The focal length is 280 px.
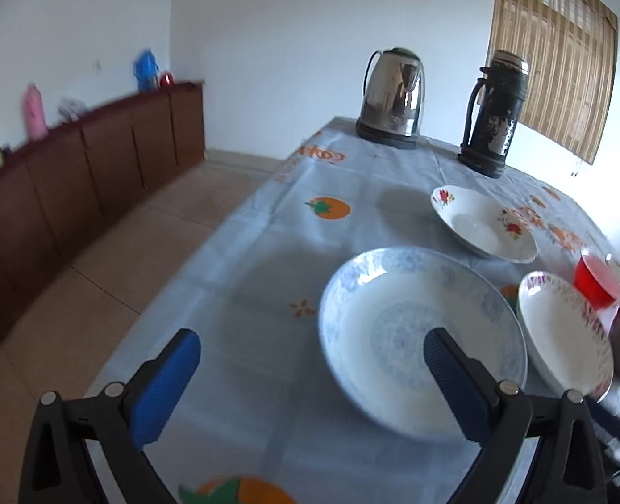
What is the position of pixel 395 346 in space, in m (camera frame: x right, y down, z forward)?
(0.066, 0.073, 0.194)

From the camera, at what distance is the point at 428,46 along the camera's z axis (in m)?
1.296

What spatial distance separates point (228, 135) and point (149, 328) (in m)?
2.354

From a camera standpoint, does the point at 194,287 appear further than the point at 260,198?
No

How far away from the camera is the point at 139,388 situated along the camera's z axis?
0.208 ft

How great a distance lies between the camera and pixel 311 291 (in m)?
0.238

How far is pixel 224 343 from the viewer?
7.40 inches

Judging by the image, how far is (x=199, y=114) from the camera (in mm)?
2042

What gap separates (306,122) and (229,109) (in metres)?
0.710

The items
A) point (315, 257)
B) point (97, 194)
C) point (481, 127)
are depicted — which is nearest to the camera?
point (315, 257)

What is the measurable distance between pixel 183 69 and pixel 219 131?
722 mm

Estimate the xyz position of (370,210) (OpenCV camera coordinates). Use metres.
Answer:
(0.080, -0.055, 0.353)

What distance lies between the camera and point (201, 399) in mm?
152

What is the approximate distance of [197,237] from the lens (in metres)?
1.549

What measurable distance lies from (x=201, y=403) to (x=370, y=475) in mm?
118

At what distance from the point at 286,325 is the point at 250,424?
84 mm

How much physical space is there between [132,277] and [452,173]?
150.4 cm

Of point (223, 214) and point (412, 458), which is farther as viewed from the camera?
point (223, 214)

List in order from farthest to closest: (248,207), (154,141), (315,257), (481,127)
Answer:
(154,141) → (481,127) → (248,207) → (315,257)

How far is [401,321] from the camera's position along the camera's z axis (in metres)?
0.213

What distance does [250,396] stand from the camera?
16.0cm

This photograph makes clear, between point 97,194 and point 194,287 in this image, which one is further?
point 97,194

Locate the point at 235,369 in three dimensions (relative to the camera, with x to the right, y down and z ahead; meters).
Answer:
(-0.052, 0.082, 0.174)
